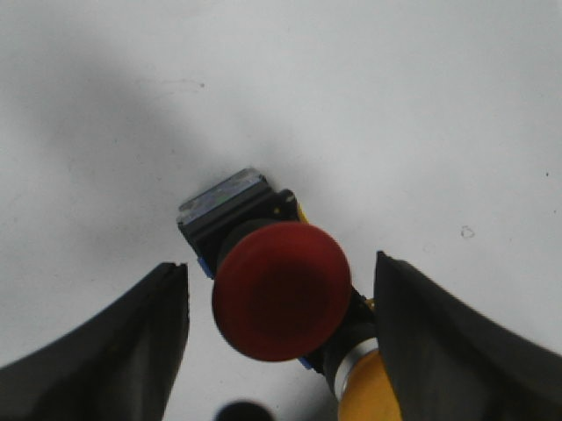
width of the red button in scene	3.8 centimeters.
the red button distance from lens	11.1 centimeters.
